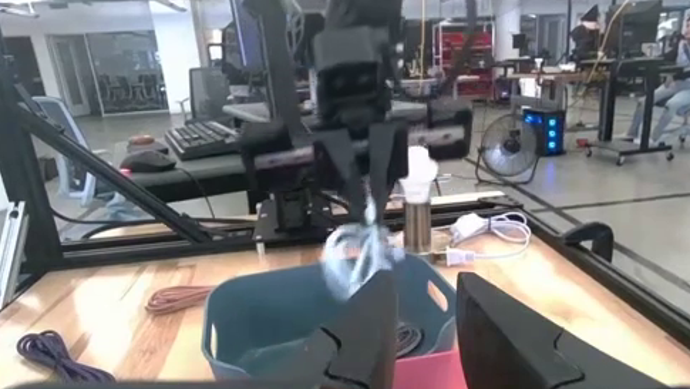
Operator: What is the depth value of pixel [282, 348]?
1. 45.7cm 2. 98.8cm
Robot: 1
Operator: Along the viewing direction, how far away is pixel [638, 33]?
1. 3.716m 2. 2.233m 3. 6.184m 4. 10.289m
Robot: 1
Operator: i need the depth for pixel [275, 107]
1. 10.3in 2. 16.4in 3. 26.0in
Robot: 3
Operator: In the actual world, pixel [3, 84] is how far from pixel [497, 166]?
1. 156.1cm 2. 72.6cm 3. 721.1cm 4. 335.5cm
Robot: 4
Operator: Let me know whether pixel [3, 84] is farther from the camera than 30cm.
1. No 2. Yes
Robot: 2
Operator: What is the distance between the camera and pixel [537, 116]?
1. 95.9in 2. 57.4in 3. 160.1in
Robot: 3
